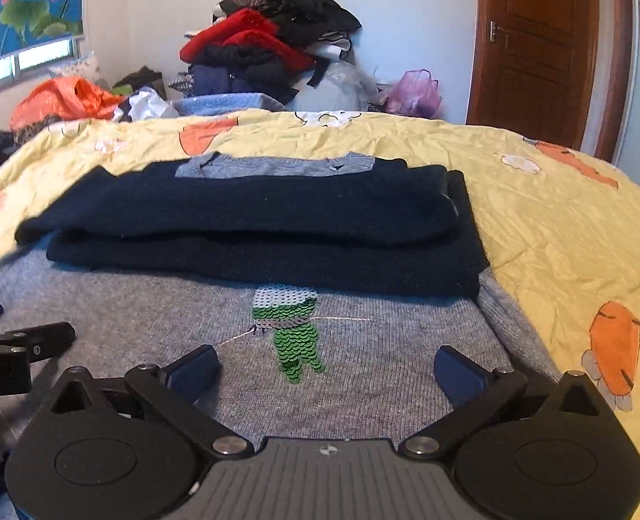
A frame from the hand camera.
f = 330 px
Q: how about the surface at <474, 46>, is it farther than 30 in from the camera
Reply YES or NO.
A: YES
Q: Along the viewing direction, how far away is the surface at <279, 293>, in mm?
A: 170 mm
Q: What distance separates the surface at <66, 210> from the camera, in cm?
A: 21.7 cm
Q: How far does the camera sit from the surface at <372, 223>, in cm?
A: 19.9 cm
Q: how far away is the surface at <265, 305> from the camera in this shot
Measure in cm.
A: 16.4 cm
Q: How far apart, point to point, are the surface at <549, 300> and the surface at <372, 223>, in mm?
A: 123 mm
